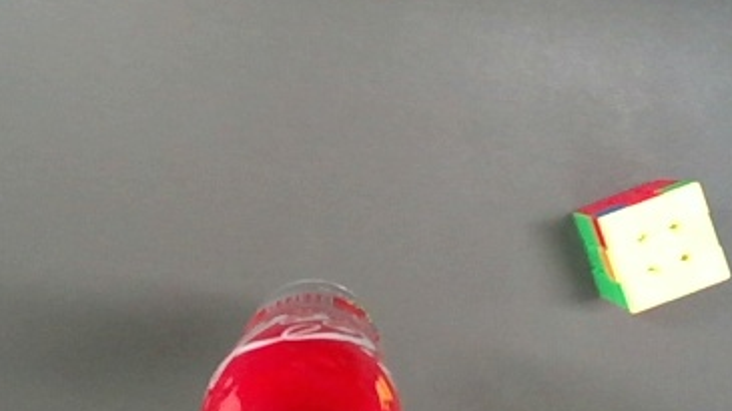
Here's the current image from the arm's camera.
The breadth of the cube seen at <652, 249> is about 6.1 cm.
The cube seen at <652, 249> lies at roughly 37.8 cm from the camera.
